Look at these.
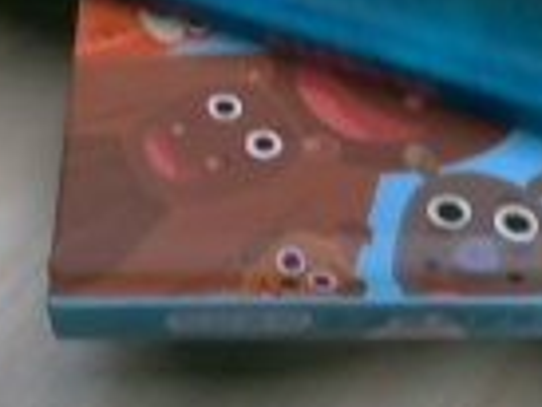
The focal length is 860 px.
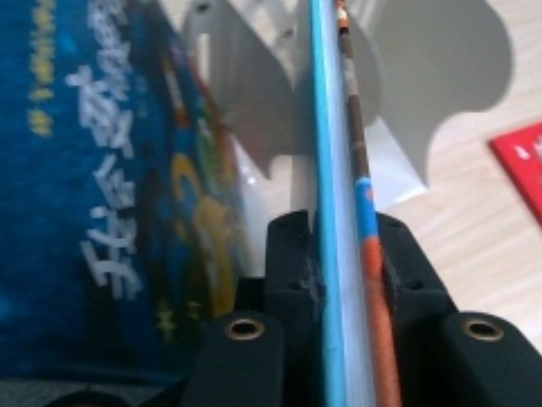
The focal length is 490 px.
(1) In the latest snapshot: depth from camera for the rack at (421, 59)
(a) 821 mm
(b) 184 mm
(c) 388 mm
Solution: c
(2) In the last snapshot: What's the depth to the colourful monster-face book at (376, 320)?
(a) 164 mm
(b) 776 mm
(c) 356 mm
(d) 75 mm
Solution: d
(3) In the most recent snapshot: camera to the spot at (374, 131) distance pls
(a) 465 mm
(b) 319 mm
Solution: a
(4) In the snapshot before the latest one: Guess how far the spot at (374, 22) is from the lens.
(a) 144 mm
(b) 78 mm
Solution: a
